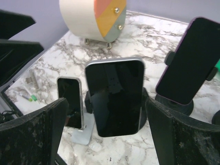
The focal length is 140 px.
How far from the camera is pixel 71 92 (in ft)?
1.18

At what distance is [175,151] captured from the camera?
0.261 ft

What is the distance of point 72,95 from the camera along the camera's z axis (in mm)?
361

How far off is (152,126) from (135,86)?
0.06 meters

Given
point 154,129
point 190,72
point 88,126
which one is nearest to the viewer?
point 154,129

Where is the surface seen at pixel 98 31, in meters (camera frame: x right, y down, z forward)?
(-0.046, -0.191, 0.493)

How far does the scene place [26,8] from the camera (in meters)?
0.61

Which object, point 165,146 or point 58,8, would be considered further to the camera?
point 58,8

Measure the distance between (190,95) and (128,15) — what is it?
60.1 cm

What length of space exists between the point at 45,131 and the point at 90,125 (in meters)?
0.36

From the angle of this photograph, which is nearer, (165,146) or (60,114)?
(165,146)

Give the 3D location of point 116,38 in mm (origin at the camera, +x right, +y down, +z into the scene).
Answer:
(24, -206, 608)

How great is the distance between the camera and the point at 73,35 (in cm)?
72.9

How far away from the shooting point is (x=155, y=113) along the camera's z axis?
0.380 ft

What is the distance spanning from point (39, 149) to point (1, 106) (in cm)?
66.9

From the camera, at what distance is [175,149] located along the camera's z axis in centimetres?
7.9

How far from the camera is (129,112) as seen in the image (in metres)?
0.20
